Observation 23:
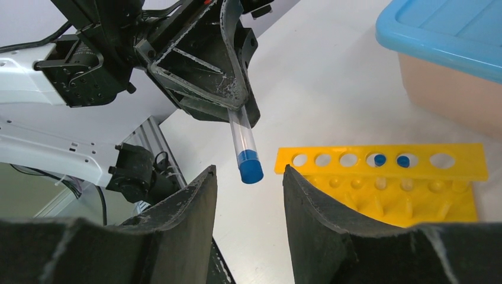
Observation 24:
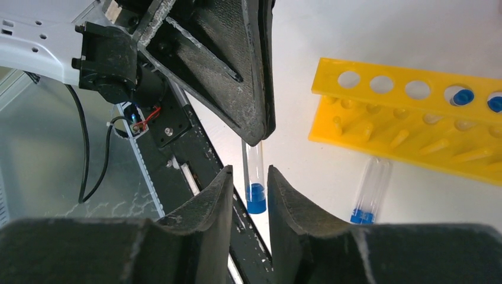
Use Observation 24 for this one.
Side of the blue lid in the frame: right.
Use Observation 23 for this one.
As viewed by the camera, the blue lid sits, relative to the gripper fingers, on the right.
